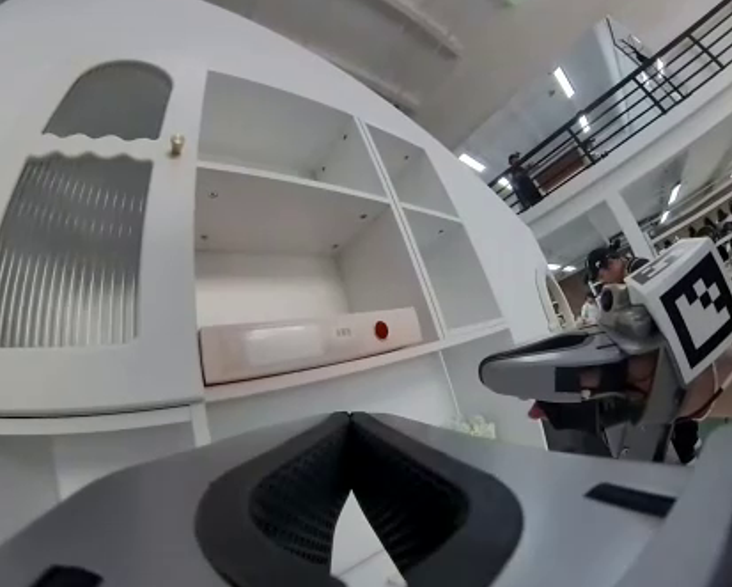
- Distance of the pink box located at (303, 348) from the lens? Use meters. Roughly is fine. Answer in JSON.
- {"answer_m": 0.3}
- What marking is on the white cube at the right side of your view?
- It has a black and white square pattern that looks like a fiducial marker.
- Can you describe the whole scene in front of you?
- Your gripper is in front of a white cabinet with open shelves and a glass-panelled door on the left, and a long pale pink box with a red dot sits on one shelf. To the right is another gripper-like device with a white marker cube, and a person in a dark cap is behind it. The background is a large indoor space with ceiling lights and an upper level with a black railing.
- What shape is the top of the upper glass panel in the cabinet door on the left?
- A rounded arch
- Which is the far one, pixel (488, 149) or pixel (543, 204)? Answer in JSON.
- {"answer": "pixel (488, 149)"}
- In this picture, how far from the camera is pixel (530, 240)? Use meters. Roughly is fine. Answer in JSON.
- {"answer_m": 2.1}
